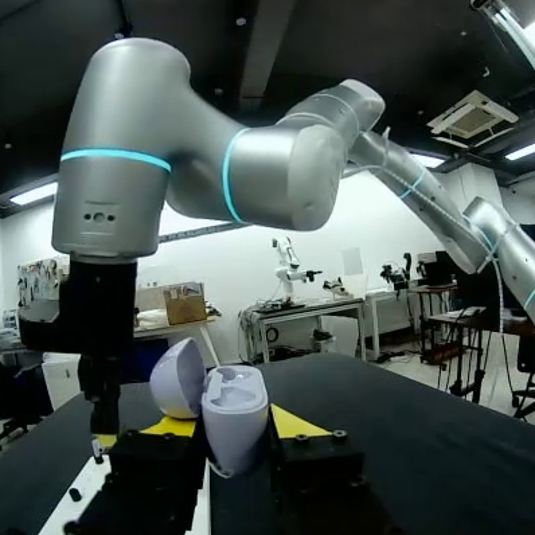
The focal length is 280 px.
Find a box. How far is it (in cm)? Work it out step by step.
Position in the image: (183, 297)
Edge pixels: (165, 306), (203, 299)
Apparent size = sqrt((203 - 165)^2 + (306 - 299)^2) = 39 px
True size ≈ 34.7 cm
Distance from the camera = focal length * true size / apparent size = 280 * 34.7 / 39 = 249.1 cm
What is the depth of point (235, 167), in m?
0.212
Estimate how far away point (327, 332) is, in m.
3.006
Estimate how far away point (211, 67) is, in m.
2.180
